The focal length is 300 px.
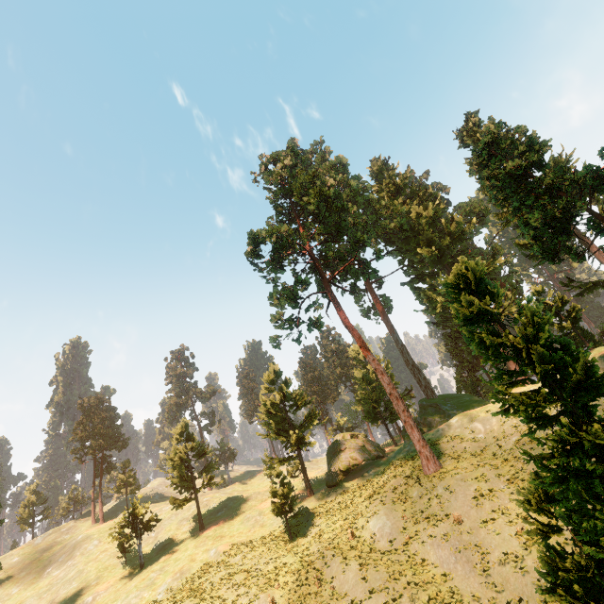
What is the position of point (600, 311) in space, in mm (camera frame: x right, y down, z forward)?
(74612, 2475, 75438)

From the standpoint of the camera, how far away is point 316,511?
102 feet

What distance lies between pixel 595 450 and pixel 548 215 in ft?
63.8

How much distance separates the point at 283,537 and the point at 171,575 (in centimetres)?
1155

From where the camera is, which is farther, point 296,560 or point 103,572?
point 103,572

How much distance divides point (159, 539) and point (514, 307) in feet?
194

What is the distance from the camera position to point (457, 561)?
19.5 m

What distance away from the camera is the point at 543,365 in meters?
9.24

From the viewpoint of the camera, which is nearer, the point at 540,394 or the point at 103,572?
the point at 540,394

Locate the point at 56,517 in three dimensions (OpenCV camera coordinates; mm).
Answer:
(-63141, 55384, 77562)

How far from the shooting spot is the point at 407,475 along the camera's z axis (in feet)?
98.7

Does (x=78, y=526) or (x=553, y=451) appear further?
(x=78, y=526)

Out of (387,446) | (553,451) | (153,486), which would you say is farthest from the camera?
(153,486)

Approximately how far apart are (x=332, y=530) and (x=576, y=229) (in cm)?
4576

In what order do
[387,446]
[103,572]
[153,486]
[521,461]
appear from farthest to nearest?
[153,486]
[387,446]
[103,572]
[521,461]

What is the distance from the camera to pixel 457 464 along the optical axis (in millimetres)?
27406

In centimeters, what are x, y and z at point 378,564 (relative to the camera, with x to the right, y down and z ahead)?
(538, 1839, 2112)

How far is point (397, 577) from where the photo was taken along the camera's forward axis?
1983 centimetres

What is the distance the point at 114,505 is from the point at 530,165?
8939cm

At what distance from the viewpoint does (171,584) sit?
2788 centimetres

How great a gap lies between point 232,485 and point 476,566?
56.9 m

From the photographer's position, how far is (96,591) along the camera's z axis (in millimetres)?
33281

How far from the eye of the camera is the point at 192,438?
4222 cm
